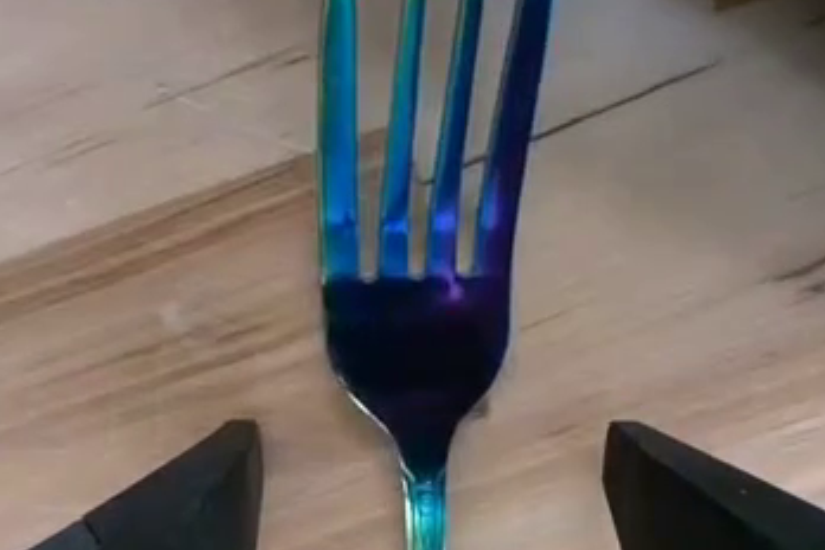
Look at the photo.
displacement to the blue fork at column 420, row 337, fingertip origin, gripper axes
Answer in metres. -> left 0.004 m, up 0.022 m, back 0.009 m
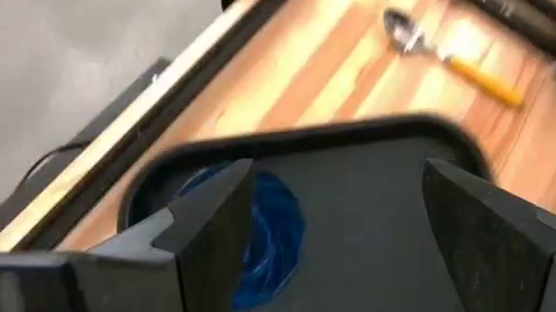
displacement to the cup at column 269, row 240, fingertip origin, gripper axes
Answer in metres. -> left 0.042 m, down 0.147 m, forward 0.154 m
